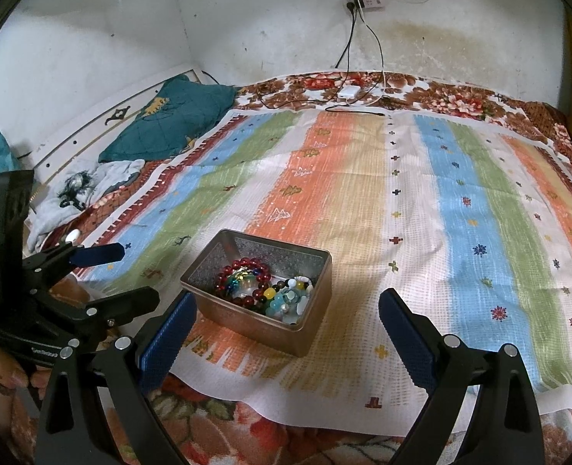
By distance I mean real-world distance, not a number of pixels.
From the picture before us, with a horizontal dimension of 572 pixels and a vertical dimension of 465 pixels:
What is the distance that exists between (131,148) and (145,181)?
241 millimetres

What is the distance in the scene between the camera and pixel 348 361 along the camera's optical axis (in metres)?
0.194

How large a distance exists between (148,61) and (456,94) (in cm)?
143.7

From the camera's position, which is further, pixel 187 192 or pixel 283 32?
pixel 283 32

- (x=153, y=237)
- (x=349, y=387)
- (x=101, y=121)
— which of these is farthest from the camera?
(x=101, y=121)

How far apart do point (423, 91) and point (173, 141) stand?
0.969m

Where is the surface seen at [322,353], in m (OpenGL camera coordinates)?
(0.036, -0.121, -0.212)

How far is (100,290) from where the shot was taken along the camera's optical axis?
1.047ft

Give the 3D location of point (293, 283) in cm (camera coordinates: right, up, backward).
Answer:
(0.9, -6.0, -27.8)

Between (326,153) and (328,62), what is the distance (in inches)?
29.35

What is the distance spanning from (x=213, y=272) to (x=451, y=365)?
274 millimetres

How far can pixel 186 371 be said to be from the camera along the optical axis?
19.7 centimetres

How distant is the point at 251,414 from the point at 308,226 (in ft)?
0.893

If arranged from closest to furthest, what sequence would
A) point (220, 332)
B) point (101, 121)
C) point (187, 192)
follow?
point (220, 332)
point (187, 192)
point (101, 121)

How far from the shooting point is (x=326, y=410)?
15.1 cm

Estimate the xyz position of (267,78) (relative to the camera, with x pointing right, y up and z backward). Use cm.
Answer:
(-10.0, 81.1, -105.7)

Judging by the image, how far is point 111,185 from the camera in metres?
0.595

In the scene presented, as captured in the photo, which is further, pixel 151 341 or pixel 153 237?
pixel 153 237

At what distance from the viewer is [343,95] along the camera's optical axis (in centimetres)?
81.6

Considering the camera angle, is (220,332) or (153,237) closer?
(220,332)

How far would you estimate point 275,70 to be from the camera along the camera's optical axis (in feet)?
3.318

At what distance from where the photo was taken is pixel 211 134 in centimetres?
77.6

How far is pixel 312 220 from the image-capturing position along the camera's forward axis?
1.214ft
